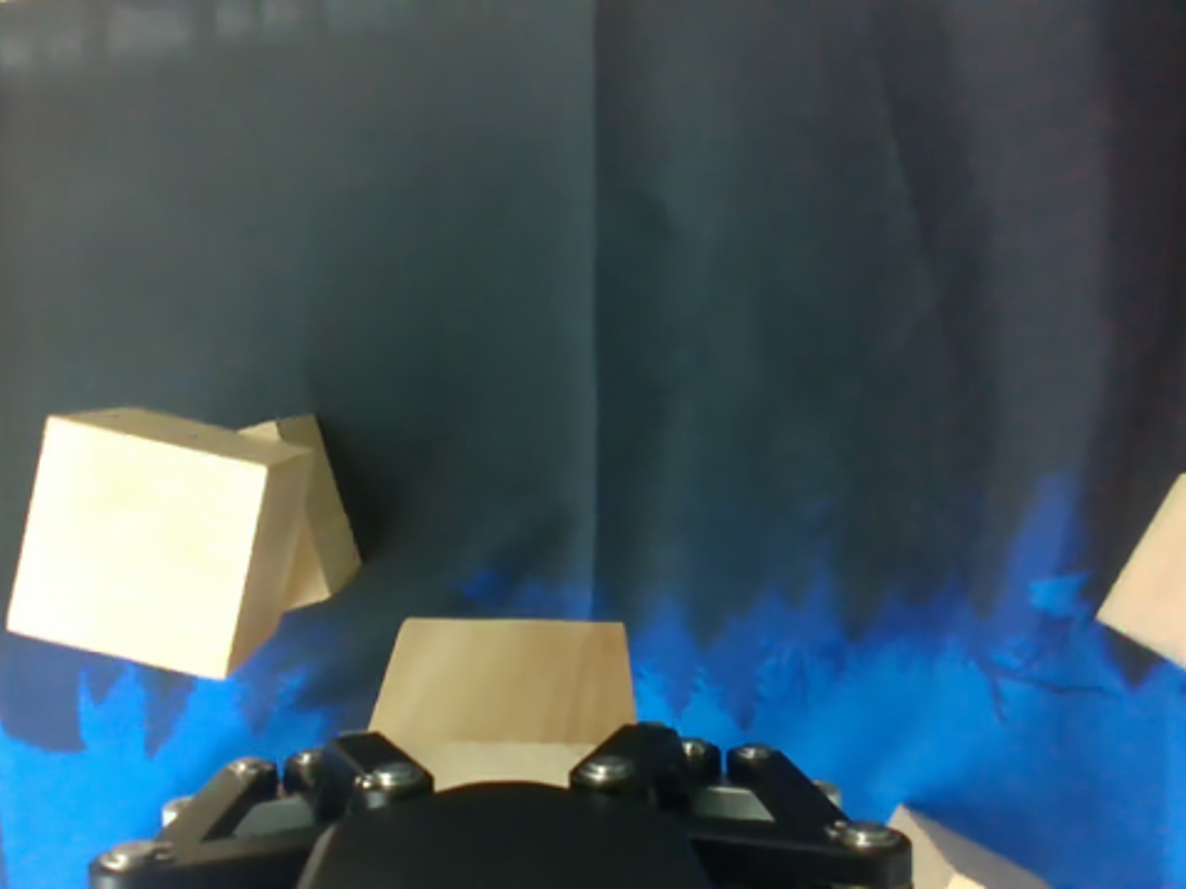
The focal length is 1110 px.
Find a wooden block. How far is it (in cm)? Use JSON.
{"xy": [164, 497], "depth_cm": 29.3}
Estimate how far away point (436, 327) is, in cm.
40.4
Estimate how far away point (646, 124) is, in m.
0.396
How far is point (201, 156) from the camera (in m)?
0.401
